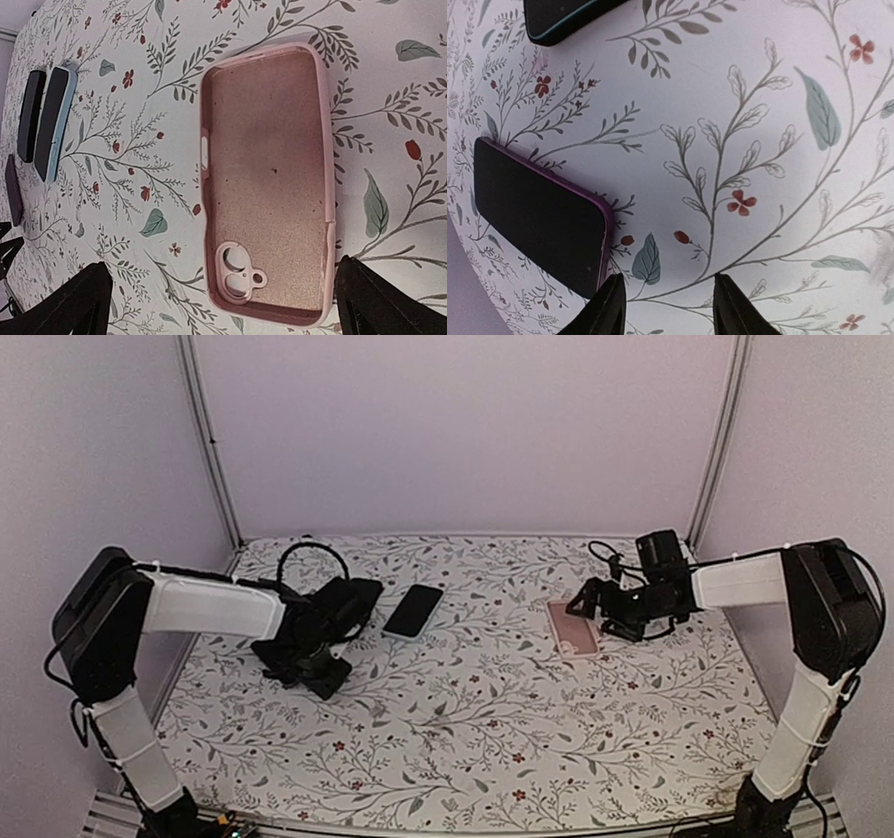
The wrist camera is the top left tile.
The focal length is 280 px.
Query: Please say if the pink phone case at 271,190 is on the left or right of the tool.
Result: I'd say right.
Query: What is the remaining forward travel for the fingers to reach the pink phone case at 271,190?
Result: The pink phone case at 271,190 is 5.5 cm ahead.
